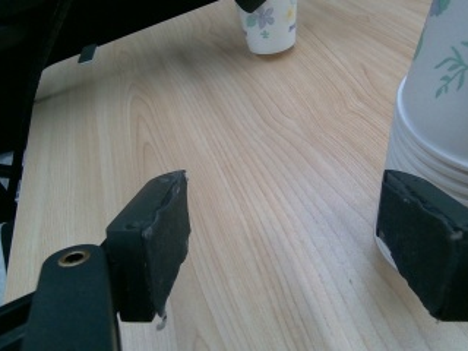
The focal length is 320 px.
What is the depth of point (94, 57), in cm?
44.7
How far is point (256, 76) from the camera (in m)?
0.339
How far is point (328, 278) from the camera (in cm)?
18.9
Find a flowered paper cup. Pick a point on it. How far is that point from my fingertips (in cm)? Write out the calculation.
Where the fingertips would meet: pixel (283, 193), depth: about 11.2 cm
Flowered paper cup: pixel (268, 25), depth: about 31.4 cm
Forward = object depth - fingertip depth = 31.4 - 11.2 = 20.2 cm
Right of the fingertips: about 0.1 cm
Down from the fingertips: about -15.5 cm
Distance = sqrt(forward^2 + right^2 + down^2) = sqrt(20.2^2 + 0.1^2 + (-15.5)^2) = 25.5 cm
